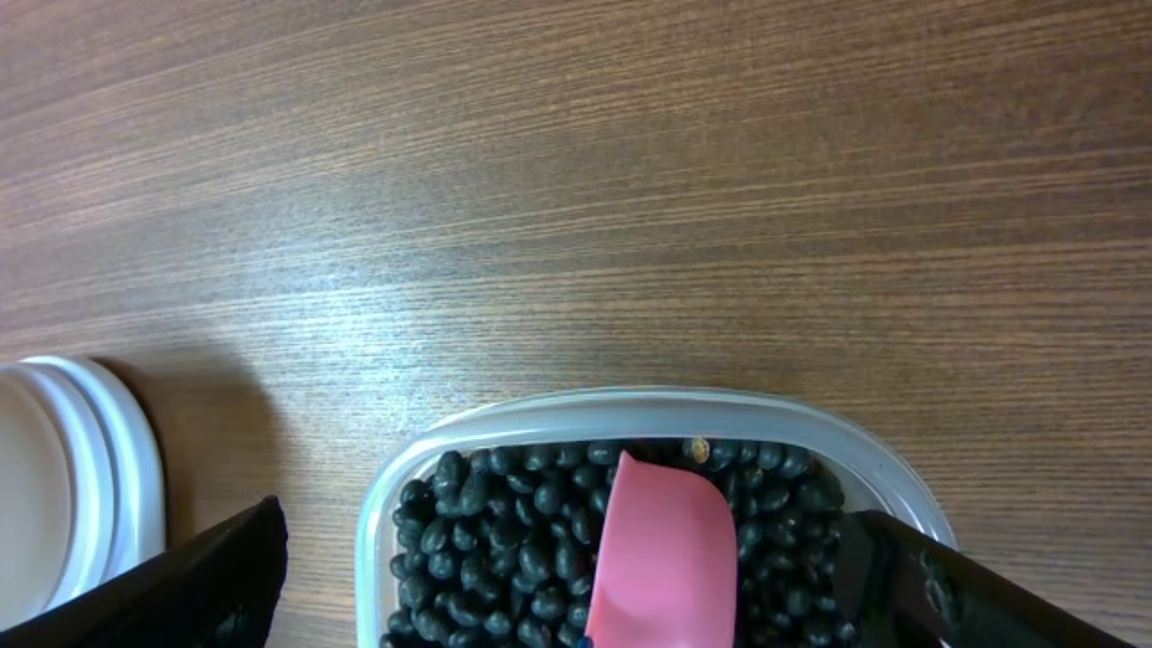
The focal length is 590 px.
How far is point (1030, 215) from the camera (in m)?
0.188
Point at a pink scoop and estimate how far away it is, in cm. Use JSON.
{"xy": [666, 564], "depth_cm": 14.3}
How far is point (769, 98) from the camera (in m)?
0.217
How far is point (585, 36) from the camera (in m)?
0.243
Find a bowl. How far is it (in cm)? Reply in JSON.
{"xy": [618, 413], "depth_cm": 15.6}
